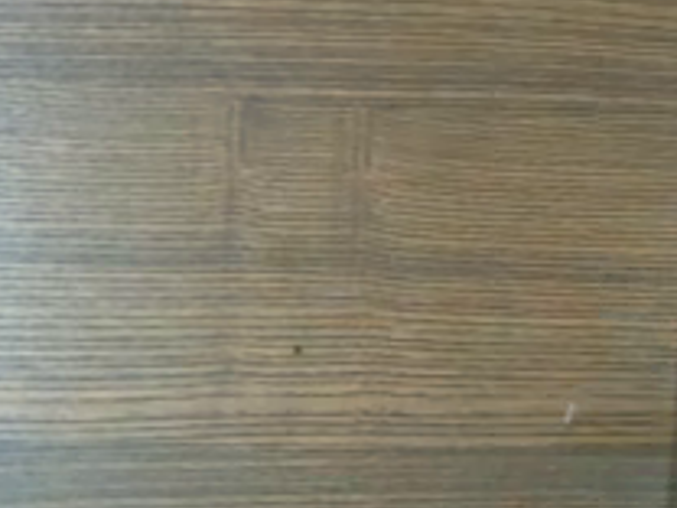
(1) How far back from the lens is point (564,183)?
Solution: Approximately 32.9 centimetres.
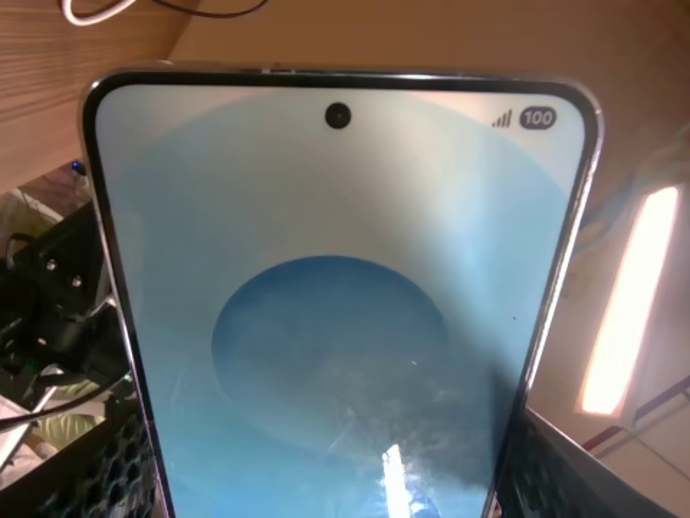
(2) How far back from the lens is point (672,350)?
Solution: Approximately 235.0 centimetres.
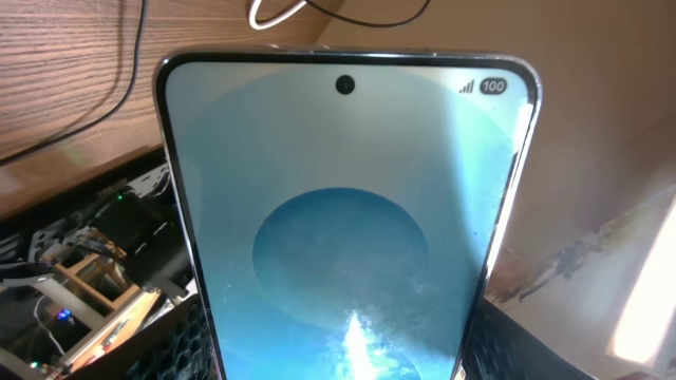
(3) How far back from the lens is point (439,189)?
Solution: Approximately 7.1 centimetres.
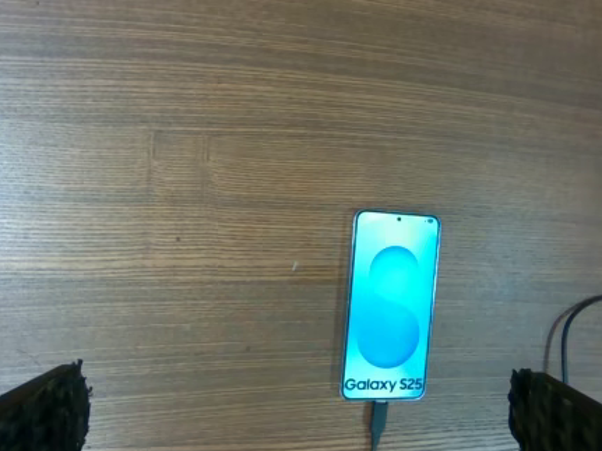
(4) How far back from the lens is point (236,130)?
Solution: Approximately 32.5 centimetres.
